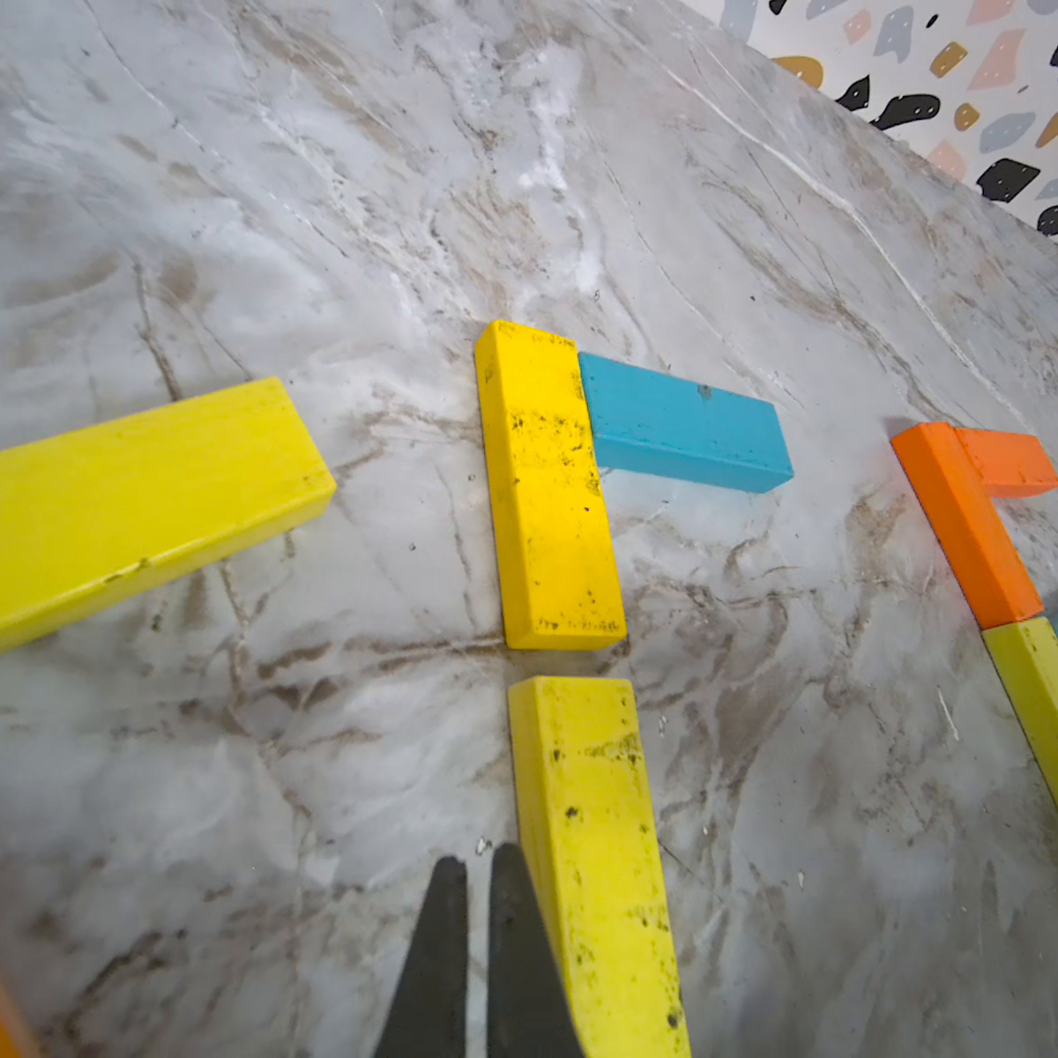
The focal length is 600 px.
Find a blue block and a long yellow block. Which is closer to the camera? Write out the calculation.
Blue block: pixel (670, 428), depth: about 19.2 cm
Long yellow block: pixel (564, 611), depth: about 14.9 cm
Compare the depths: 14.9 < 19.2
Closer to the camera: long yellow block
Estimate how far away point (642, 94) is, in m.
0.294
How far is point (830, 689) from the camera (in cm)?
20.4
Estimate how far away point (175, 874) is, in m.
0.110
